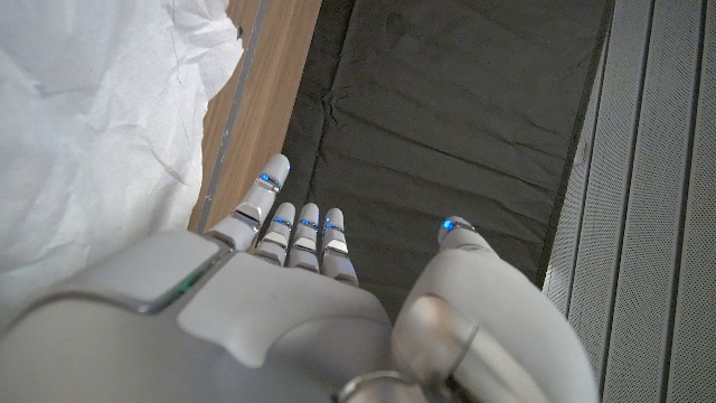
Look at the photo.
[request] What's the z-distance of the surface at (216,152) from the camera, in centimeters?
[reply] About 24.2 cm from the camera.
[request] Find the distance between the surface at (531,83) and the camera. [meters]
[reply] That's 0.759 m.
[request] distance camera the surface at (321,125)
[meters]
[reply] Somewhere near 0.624 m.
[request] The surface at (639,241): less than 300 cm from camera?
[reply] yes
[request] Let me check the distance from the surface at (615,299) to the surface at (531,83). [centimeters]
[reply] Roughly 107.0 cm.
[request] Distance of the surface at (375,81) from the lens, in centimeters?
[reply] 66.2 cm from the camera.
